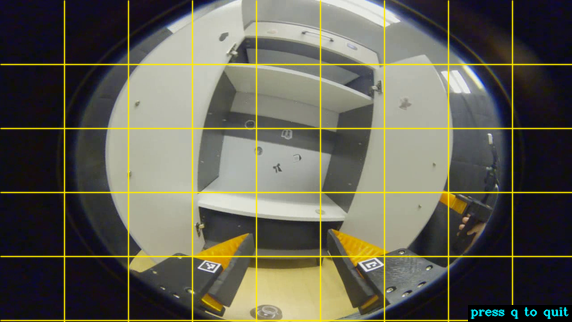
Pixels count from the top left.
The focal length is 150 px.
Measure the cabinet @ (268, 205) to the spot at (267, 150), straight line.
29.2 centimeters.

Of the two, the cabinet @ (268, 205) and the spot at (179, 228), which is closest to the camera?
The spot at (179, 228).

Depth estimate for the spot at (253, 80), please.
42.1 centimeters.

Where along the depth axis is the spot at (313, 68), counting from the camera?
49.2 centimeters.

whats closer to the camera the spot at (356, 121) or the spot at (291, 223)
The spot at (356, 121).

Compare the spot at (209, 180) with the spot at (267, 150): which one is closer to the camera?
The spot at (209, 180).

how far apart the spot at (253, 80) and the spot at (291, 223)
72.6 centimeters.

